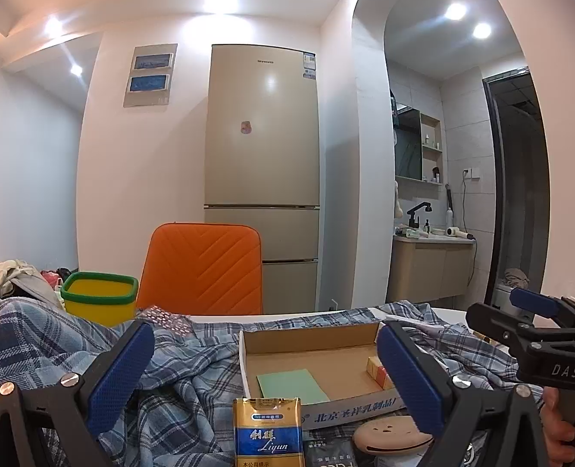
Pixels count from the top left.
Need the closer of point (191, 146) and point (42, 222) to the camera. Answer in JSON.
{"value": "point (191, 146)"}

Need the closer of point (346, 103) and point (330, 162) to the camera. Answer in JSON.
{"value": "point (346, 103)"}

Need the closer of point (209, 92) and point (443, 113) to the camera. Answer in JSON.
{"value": "point (209, 92)"}

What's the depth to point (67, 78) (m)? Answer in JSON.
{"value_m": 1.66}

